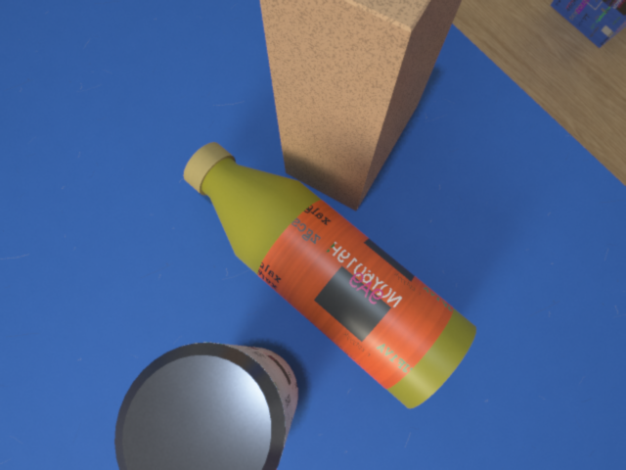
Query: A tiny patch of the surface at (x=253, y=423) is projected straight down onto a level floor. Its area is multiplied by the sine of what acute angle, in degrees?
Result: 90°
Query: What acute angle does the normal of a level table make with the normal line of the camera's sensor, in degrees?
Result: 15°
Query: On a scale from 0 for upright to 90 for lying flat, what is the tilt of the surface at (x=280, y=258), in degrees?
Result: 57°
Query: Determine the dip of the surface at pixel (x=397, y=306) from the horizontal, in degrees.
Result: 8°
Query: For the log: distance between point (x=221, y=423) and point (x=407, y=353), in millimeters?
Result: 110mm
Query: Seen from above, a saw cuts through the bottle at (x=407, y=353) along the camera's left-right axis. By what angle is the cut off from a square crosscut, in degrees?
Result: 49°
